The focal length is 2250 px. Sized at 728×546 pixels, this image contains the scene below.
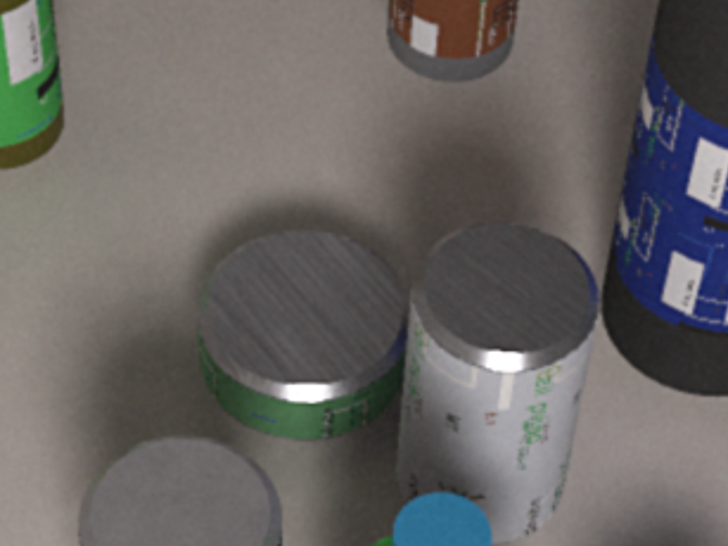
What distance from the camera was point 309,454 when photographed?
88.8 centimetres

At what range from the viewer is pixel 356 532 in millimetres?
866

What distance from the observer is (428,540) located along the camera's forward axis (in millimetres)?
676

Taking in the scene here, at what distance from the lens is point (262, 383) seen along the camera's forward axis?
2.845 feet

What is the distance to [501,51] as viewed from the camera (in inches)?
39.95

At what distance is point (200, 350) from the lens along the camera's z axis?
0.894 metres

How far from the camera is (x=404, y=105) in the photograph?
3.300ft
